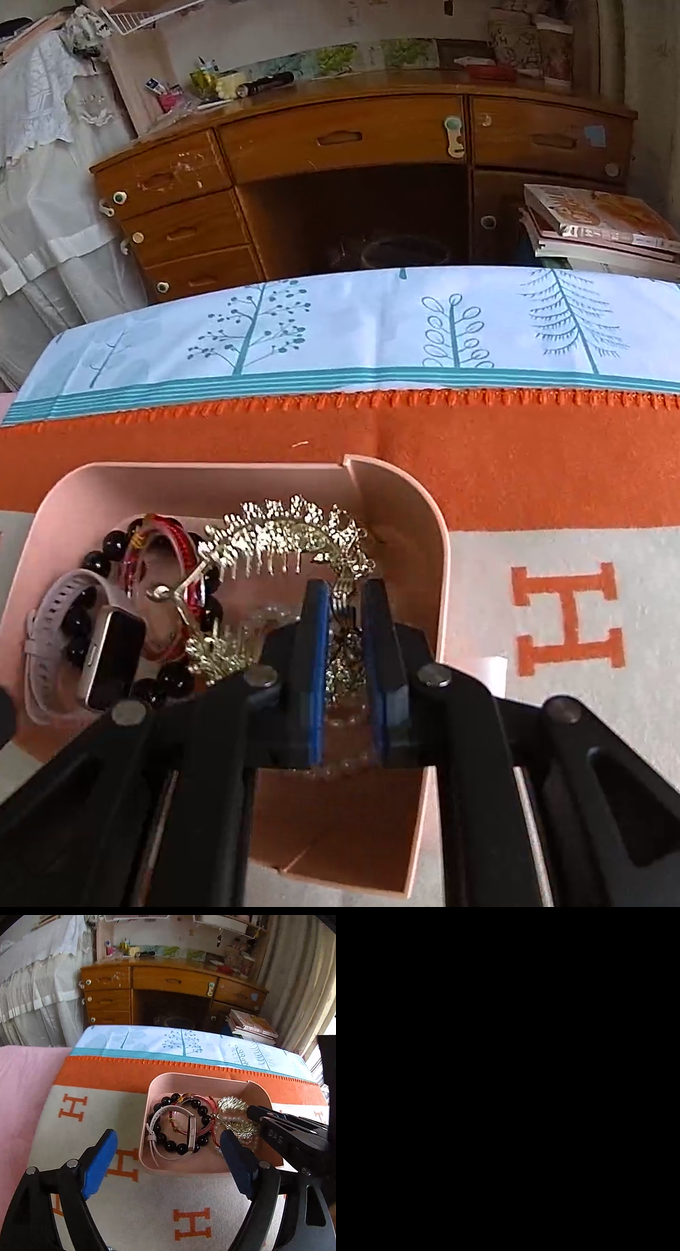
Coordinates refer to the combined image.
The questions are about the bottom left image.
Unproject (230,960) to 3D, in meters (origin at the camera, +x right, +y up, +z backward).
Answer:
(0.490, 0.971, -0.909)

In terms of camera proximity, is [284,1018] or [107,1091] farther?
[284,1018]

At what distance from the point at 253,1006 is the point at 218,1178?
102.4 centimetres

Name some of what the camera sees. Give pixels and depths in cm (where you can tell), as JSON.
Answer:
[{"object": "white-strapped watch", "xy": [191, 1134], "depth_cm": 16.6}, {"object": "pink sheet", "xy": [0, 1108]}, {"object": "pink box", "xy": [148, 1122]}, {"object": "red cord bracelet", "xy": [212, 1106]}, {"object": "wooden desk", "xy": [167, 982], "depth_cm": 78.9}, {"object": "black bead bracelet", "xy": [167, 1144]}]

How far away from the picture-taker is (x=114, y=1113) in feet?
0.707

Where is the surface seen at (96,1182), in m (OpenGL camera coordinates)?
(-0.039, -0.054, -0.068)

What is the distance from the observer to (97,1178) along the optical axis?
2.74 inches

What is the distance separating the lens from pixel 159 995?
1.064 meters

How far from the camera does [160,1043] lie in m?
0.326

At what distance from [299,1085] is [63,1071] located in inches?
20.80

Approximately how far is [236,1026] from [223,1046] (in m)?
0.454

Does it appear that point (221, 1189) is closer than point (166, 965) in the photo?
Yes

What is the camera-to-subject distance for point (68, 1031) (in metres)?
0.949

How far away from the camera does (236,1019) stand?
70.4 cm

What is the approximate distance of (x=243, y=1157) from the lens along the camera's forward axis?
0.076m

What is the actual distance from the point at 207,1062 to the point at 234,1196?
23.9 centimetres

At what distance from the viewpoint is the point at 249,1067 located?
311 mm

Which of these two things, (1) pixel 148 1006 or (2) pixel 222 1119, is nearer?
(2) pixel 222 1119
